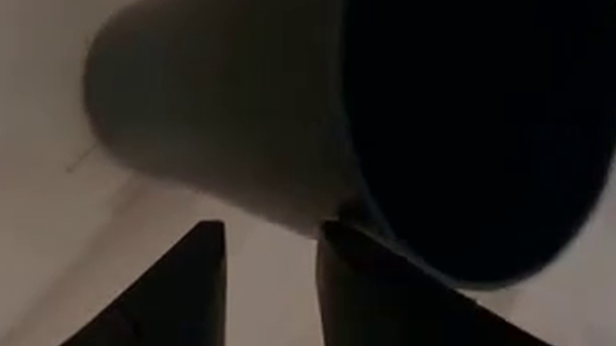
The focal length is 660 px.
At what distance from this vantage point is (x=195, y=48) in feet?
0.442

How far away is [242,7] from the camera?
119mm

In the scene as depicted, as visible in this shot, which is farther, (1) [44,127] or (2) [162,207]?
(2) [162,207]

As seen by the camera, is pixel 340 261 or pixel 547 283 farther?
pixel 547 283

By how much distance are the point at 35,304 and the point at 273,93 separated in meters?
0.132

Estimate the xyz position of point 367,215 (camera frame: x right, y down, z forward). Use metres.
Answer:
(0.008, 0.006, 0.102)

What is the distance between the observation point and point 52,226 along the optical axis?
0.657ft

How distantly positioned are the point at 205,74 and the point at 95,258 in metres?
0.104

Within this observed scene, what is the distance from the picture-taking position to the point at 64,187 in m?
0.201

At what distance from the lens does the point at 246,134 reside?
0.395ft

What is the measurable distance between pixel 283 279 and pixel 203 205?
0.046 meters

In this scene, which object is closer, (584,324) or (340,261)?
(340,261)

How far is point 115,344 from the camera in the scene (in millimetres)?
63

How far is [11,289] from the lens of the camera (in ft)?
0.639

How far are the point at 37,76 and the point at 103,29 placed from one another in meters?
0.026

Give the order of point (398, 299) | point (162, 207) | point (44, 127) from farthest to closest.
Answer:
1. point (162, 207)
2. point (44, 127)
3. point (398, 299)

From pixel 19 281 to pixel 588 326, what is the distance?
0.987 ft

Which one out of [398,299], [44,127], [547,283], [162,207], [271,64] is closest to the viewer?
[398,299]

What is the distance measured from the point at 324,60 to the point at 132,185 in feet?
0.443

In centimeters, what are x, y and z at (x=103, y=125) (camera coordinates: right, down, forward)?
(-6.5, -1.5, 20.2)

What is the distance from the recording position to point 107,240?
212 millimetres

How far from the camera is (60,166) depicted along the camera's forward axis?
200 mm

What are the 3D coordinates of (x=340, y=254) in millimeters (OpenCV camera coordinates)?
(4, 11, 91)
